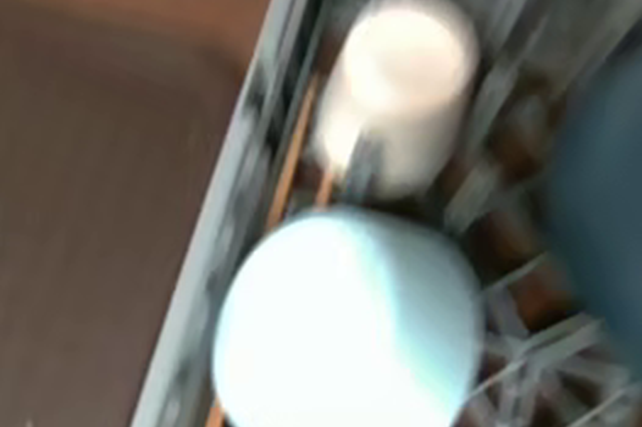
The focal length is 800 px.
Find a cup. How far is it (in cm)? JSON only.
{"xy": [350, 320], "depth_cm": 29.9}
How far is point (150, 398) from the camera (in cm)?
30.2
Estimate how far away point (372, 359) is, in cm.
28.8
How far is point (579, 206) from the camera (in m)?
0.35
